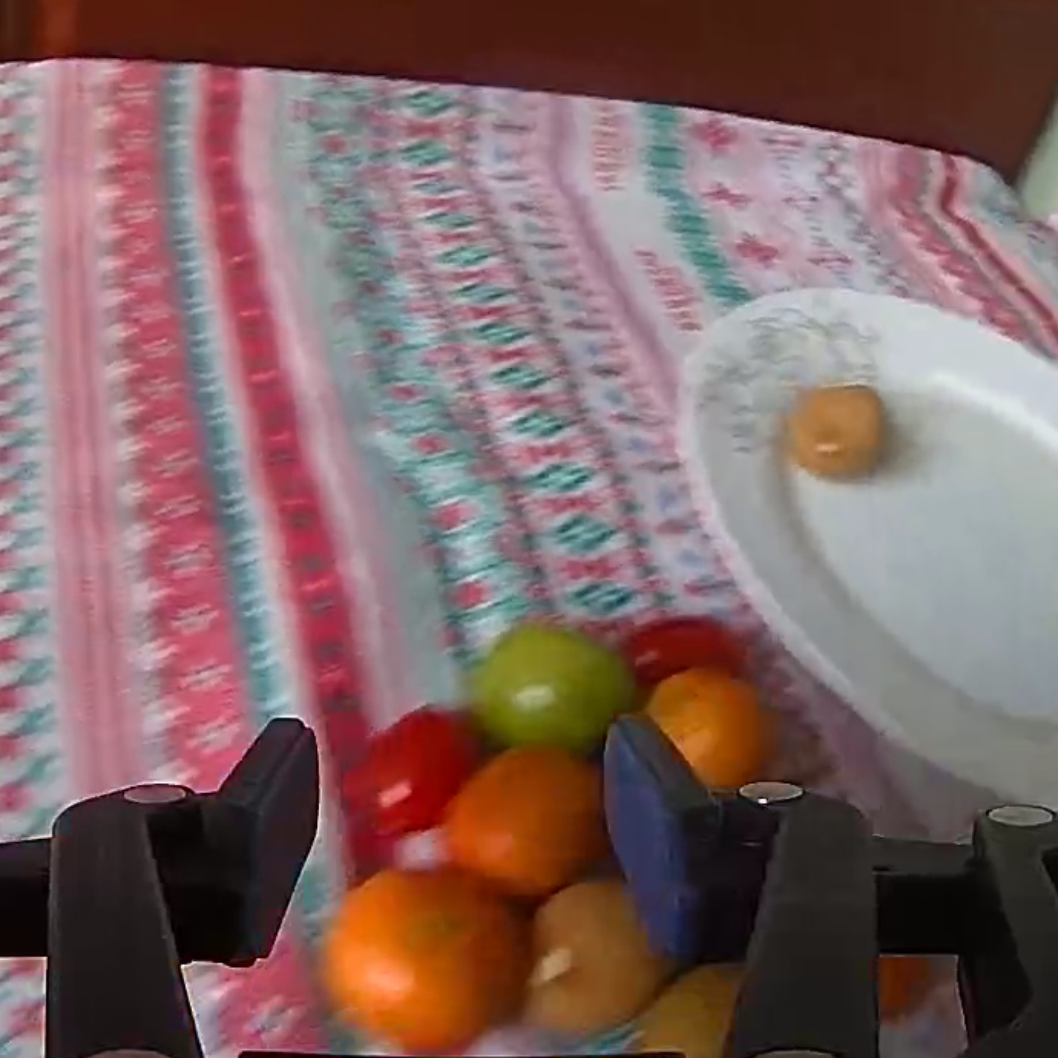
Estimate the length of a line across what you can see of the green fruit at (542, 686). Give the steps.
Actual size ≈ 3.3 cm
Edges: (470, 680), (636, 694)
Size in the image = √((636 − 470)² + (694 − 680)²) = 167 px
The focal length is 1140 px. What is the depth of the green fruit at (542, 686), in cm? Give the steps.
Distance = focal length × actual size ÷ size in the image = 1140 × 3.3 ÷ 167 = 22.5 cm
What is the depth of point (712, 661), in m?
0.241
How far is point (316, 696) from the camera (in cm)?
22.6
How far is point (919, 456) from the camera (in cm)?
33.4
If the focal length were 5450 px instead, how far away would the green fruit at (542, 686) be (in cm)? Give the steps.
Distance = focal length × actual size ÷ size in the image = 5450 × 3.3 ÷ 167 = 107.7 cm
